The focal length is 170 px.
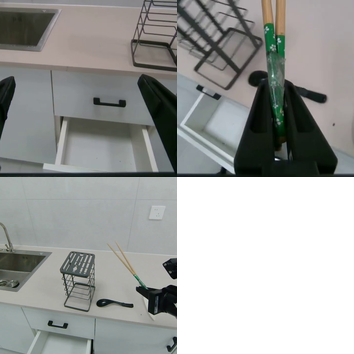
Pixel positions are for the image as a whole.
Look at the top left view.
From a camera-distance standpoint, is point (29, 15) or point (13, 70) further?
point (29, 15)

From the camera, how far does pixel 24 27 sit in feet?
2.61

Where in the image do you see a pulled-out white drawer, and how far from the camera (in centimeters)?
(107,144), 71.4 centimeters

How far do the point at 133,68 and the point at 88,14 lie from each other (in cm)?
44.3

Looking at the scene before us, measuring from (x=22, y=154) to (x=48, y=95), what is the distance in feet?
1.48

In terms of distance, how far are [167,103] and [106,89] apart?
399 millimetres

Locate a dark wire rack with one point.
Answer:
[165,28]

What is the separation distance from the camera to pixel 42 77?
47.4cm

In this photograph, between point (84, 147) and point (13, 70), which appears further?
point (84, 147)

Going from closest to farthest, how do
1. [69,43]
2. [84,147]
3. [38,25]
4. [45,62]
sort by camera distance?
[45,62]
[69,43]
[84,147]
[38,25]

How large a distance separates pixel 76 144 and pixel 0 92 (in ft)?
2.09

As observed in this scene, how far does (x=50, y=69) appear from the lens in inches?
17.23

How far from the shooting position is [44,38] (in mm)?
545

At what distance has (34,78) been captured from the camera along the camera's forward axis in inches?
18.76

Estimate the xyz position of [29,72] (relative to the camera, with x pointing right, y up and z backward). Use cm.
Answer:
(-16.9, 4.6, -46.1)

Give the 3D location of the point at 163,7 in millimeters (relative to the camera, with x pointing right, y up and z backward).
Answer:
(385, 419, -922)

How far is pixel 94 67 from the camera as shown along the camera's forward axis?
44.1cm

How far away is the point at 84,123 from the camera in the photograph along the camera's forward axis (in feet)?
2.52

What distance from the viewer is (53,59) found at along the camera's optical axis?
0.45 meters
